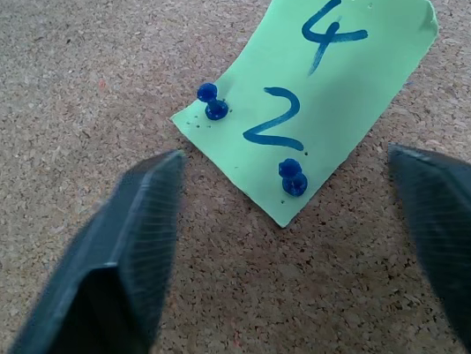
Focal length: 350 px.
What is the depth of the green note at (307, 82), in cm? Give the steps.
True size ≈ 5.6 cm
Edges: (248, 43), (372, 125)
Size in pixels = √((372 - 248)² + (125 - 43)²) = 149 px
Distance = focal length · true size / size in pixels = 350 · 5.6 / 149 = 13.2 cm
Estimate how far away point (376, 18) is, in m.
0.128
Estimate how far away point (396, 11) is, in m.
0.125
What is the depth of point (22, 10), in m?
0.155
